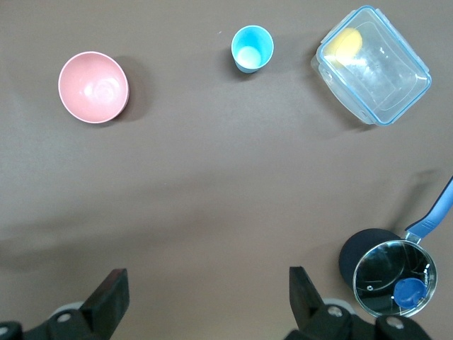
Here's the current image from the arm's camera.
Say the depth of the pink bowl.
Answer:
About 56.4 centimetres.
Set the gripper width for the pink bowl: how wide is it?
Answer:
I'd put it at 13.3 centimetres.
